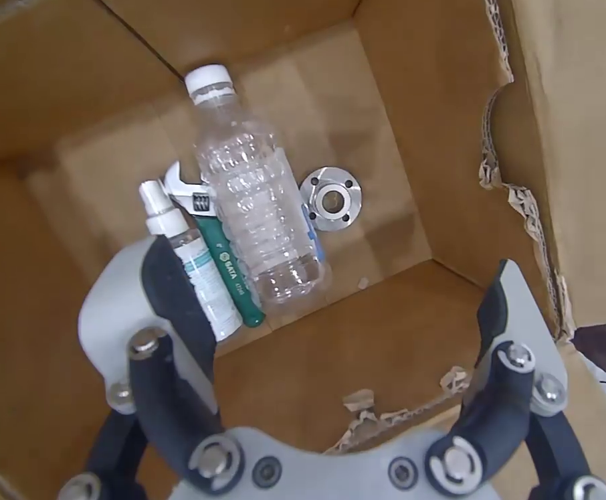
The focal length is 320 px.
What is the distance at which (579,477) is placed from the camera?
2.26 inches

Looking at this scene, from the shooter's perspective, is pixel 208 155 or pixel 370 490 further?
pixel 208 155

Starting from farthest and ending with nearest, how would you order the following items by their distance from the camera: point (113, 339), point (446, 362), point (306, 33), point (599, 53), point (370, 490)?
point (306, 33)
point (446, 362)
point (599, 53)
point (113, 339)
point (370, 490)

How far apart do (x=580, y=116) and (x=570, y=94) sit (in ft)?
0.034

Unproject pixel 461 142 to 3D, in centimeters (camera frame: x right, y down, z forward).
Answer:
(9.2, -6.3, 17.6)

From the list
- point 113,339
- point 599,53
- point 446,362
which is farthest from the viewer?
point 446,362

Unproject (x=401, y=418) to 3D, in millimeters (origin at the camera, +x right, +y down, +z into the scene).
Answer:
(50, 85, 157)

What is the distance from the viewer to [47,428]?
19.1 centimetres

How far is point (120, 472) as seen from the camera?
0.073m

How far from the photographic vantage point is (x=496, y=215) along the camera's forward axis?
0.171 meters

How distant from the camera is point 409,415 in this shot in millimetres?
156

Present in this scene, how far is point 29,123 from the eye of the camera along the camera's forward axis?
0.196 m

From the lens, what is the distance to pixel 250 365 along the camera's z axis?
0.865 ft

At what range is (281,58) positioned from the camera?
24.3 centimetres

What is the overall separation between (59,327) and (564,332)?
0.320m

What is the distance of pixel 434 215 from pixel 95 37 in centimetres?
23.6

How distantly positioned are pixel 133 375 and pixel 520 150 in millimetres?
174

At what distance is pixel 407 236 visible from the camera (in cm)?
28.2

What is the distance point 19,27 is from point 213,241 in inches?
6.66

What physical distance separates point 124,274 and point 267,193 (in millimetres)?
148

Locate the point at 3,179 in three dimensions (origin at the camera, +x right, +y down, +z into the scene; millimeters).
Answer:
(-210, -49, 231)

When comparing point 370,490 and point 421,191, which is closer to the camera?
point 370,490

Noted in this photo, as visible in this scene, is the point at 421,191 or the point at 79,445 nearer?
the point at 79,445
